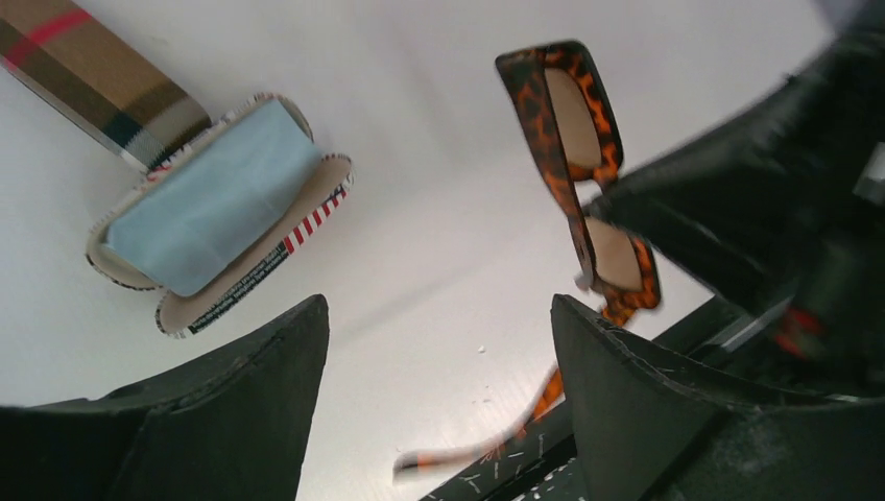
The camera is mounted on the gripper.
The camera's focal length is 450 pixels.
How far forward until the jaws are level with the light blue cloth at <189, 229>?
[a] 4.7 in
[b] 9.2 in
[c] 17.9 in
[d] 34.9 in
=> [a]
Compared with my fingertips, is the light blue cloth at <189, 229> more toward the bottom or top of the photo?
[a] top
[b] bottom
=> [a]
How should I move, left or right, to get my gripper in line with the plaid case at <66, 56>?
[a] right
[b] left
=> [b]
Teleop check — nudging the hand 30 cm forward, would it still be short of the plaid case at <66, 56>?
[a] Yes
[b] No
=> [b]
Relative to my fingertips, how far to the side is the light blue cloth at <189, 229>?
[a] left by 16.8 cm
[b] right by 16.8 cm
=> [a]
